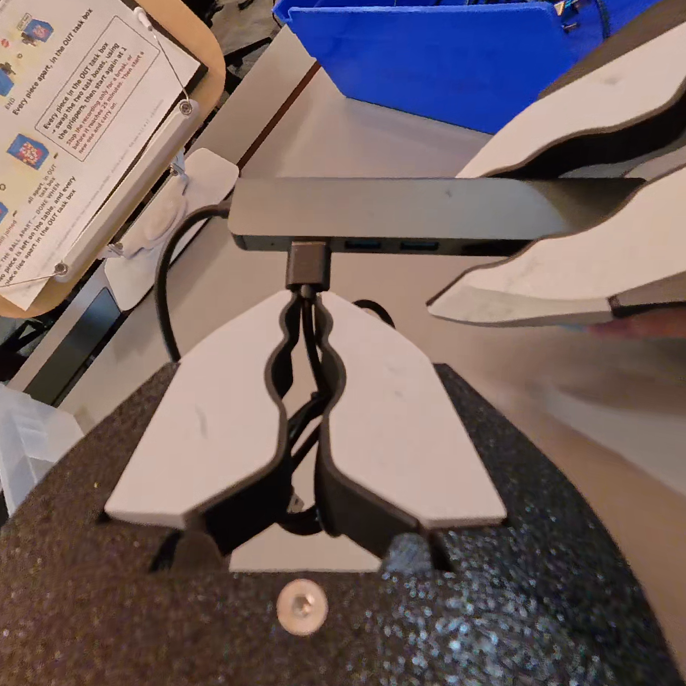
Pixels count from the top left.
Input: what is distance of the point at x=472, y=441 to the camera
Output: Roughly 3.1 inches
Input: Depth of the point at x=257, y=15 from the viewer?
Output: Roughly 106.5 inches
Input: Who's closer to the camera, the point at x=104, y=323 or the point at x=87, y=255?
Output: The point at x=87, y=255
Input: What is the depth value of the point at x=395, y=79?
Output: Roughly 12.4 inches
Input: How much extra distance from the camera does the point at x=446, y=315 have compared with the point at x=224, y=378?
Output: Roughly 2.5 inches
